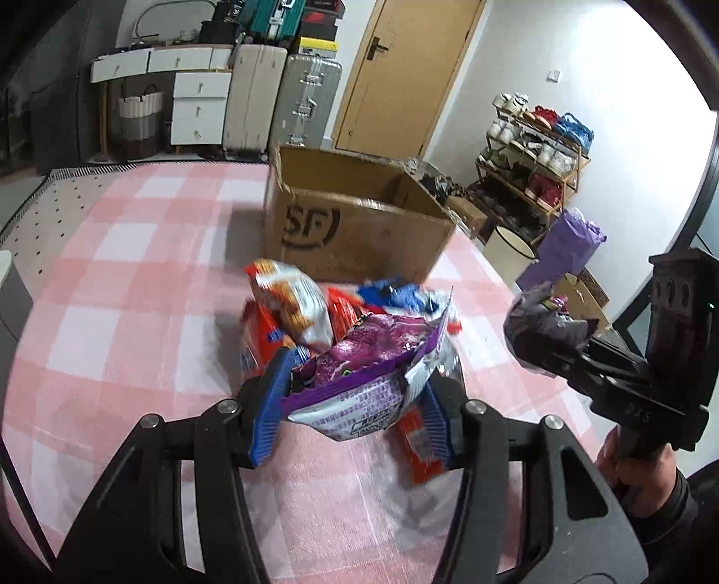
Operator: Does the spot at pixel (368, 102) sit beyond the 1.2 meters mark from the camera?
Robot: Yep
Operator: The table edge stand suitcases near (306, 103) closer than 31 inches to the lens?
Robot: Nope
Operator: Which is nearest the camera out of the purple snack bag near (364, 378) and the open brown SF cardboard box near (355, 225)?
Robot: That's the purple snack bag.
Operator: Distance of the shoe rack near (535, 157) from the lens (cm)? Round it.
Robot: That's 124 centimeters.
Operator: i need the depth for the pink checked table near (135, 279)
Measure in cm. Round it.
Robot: Approximately 23 centimeters.
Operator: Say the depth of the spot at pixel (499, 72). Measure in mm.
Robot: 1578 millimeters.
